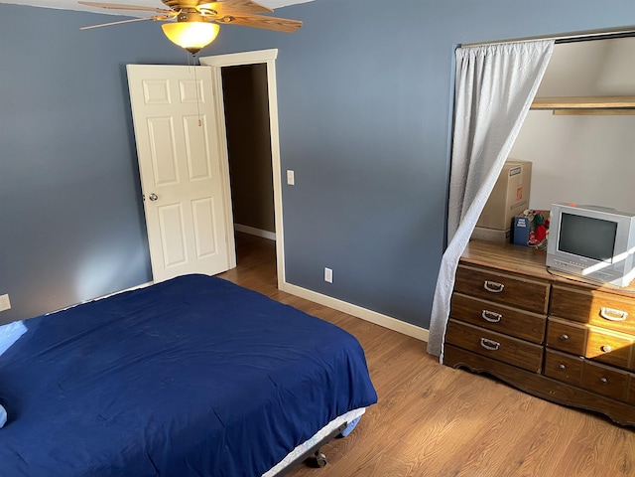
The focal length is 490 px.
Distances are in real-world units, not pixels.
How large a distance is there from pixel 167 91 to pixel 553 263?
10.6ft

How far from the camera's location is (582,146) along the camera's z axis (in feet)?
9.73

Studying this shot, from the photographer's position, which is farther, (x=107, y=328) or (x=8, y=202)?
(x=8, y=202)

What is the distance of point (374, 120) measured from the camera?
3.37 m

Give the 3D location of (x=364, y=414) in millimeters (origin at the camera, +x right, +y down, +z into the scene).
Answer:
(266, 992, 2734)

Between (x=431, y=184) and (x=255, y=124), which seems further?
(x=255, y=124)

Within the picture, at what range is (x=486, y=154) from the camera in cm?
287

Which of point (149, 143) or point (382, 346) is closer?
point (382, 346)

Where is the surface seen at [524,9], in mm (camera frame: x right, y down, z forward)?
(1105, -1221, 2592)

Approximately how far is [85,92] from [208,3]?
2.57 m

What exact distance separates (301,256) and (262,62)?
5.39ft

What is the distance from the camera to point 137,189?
14.0 ft

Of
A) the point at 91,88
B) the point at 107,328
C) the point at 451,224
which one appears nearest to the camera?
the point at 107,328

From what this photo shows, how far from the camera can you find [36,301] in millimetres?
3783

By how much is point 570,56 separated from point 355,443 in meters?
2.55

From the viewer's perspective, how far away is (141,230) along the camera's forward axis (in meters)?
4.35

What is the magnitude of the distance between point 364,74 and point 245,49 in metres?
1.23

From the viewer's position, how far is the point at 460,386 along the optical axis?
9.73ft

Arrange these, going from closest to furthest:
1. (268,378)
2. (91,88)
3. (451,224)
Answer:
1. (268,378)
2. (451,224)
3. (91,88)

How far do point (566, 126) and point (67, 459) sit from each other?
3.10 meters

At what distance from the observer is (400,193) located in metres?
3.36

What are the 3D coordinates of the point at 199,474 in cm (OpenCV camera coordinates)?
(-42, 84, 173)

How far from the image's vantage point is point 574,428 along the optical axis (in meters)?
2.55
